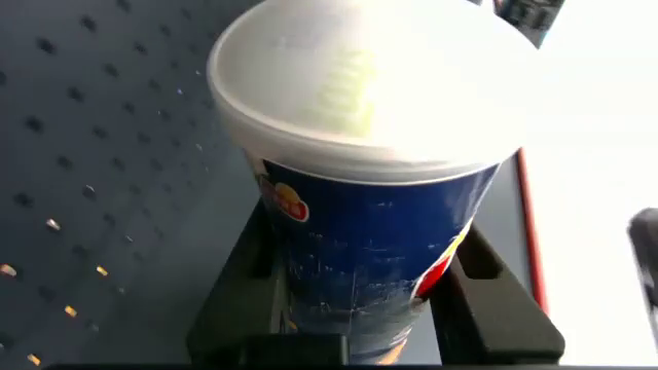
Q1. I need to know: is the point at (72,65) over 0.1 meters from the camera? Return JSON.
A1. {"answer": true}

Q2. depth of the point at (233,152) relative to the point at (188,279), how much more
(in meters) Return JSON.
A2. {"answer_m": 0.095}

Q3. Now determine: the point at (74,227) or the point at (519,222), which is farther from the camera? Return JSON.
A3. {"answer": "point at (519,222)"}

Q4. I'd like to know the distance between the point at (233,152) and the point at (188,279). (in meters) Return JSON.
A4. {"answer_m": 0.142}

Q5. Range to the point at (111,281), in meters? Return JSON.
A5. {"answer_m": 0.228}

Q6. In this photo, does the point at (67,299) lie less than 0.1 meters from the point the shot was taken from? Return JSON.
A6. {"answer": false}

